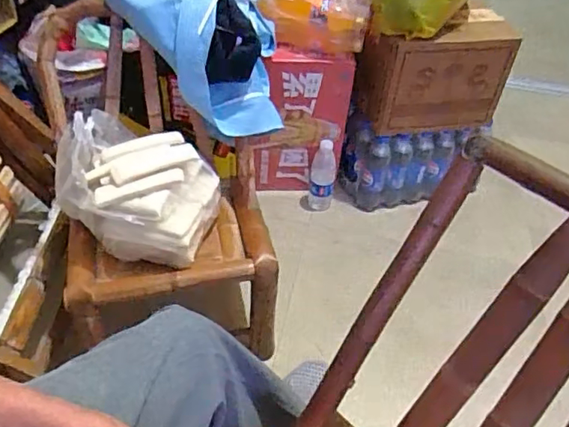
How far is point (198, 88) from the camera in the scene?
989mm

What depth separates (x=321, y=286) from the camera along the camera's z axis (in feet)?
4.20

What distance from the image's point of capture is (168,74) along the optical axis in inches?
46.07

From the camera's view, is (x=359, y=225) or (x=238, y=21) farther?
(x=359, y=225)

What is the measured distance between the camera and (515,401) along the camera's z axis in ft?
1.90

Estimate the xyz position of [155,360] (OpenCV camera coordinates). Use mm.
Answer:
(-125, 143, 533)

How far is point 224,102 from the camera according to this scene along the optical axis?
3.288 feet

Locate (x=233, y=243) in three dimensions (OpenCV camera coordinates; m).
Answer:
(-0.096, 0.055, 1.027)

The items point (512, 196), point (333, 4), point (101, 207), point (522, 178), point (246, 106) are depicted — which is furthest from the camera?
point (512, 196)

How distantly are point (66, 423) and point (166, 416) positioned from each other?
0.14 meters

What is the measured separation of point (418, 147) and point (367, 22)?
1.209 ft

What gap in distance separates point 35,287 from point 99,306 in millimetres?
144

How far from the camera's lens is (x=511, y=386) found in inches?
22.95

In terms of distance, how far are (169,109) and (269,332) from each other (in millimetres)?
547

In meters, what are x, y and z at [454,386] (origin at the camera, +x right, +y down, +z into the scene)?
(0.198, 0.200, 0.625)

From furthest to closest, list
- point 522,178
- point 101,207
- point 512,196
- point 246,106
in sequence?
1. point 512,196
2. point 246,106
3. point 101,207
4. point 522,178

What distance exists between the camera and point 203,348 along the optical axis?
0.56m

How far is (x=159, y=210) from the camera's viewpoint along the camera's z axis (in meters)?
0.91

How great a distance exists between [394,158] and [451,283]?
35.7cm

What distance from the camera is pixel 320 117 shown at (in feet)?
4.43

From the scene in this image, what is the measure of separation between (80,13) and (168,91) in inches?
10.82

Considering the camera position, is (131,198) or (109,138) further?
(109,138)
